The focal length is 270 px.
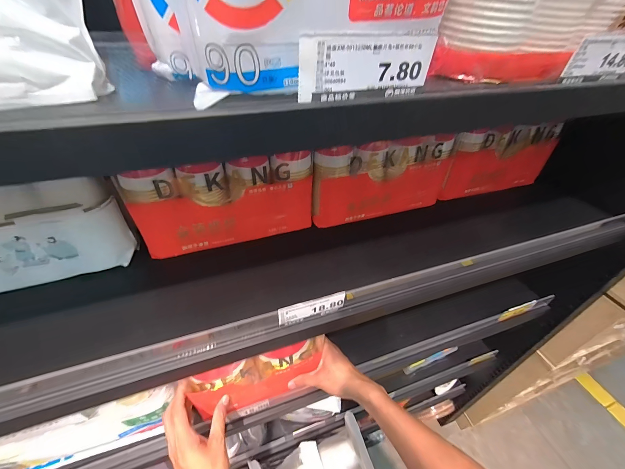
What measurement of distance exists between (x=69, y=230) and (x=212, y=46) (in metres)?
0.360

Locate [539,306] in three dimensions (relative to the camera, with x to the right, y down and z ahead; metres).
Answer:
(0.595, 0.187, 0.706)

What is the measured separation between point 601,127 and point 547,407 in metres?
1.419

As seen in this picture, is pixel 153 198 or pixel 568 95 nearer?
pixel 153 198

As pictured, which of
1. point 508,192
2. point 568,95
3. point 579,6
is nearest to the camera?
point 579,6

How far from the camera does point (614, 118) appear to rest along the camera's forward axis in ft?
1.614

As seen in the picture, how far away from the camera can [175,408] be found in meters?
0.403

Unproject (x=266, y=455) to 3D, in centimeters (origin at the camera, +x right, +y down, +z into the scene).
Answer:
(-12.0, 57.8, 70.6)

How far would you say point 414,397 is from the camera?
1004 mm

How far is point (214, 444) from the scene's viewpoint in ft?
1.273

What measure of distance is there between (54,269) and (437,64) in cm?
54.5

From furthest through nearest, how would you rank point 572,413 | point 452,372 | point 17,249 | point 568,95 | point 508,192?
point 572,413, point 452,372, point 508,192, point 568,95, point 17,249

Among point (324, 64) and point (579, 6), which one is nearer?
point (324, 64)

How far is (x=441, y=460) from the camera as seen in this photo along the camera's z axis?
1.132 feet

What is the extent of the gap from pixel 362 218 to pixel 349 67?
361 millimetres

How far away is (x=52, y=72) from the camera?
0.490 feet

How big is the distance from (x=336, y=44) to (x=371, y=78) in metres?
0.036

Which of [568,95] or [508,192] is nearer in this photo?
[568,95]

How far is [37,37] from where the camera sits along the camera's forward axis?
142mm

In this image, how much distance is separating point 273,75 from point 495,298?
89.4 cm

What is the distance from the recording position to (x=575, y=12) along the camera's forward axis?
25.1cm

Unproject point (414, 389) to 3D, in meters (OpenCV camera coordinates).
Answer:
(0.368, 0.560, 0.976)

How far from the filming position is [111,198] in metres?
0.386
